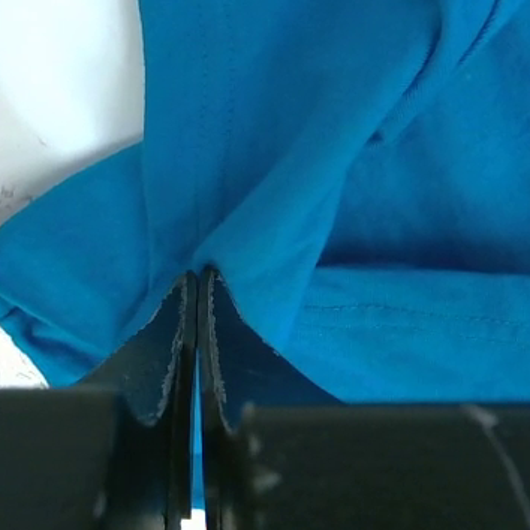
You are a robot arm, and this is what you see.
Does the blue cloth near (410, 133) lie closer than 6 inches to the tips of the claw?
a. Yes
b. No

a

